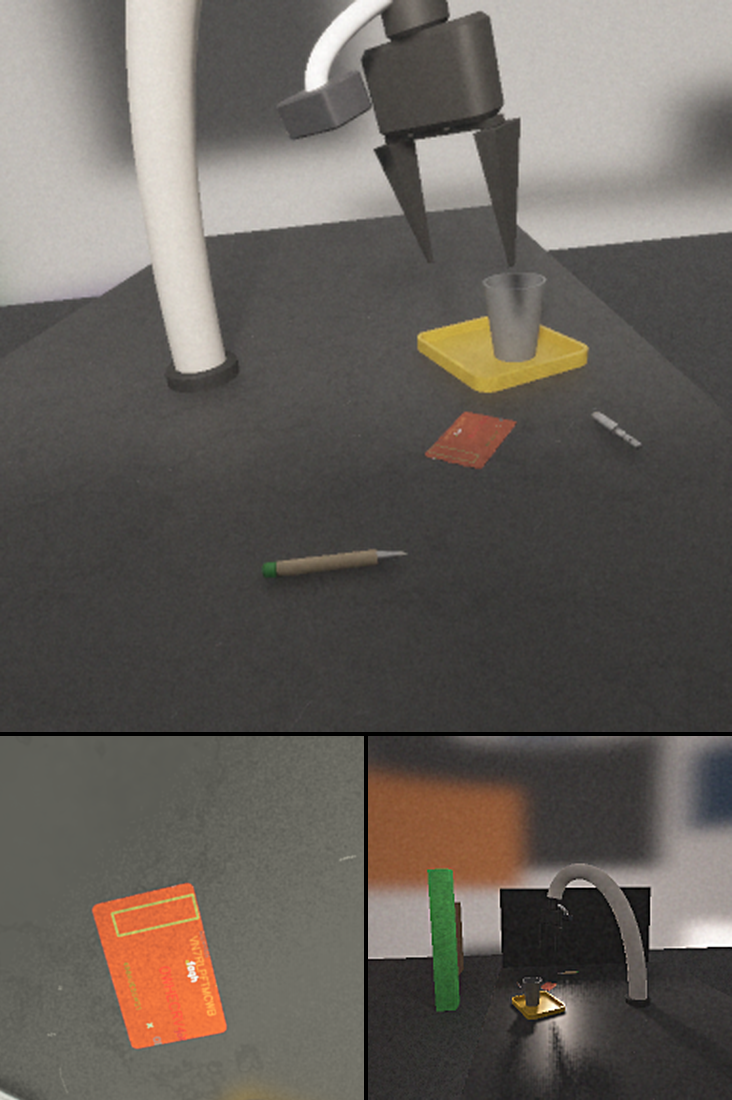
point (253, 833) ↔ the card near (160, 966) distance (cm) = 8
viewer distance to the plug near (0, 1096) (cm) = 31
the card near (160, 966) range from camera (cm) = 29
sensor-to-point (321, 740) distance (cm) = 26
